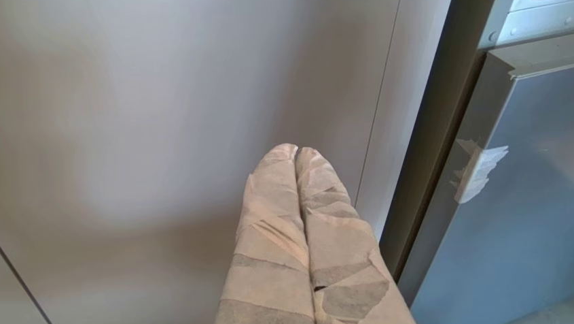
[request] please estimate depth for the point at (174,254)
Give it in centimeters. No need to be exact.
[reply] 56 centimeters
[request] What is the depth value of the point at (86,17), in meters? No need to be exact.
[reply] 0.34 meters
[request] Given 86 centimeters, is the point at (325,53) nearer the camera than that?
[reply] yes
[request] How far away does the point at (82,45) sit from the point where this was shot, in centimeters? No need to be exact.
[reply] 35 centimeters
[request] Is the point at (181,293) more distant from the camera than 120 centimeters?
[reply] no
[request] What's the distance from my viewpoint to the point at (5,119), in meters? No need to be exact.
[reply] 0.36 meters
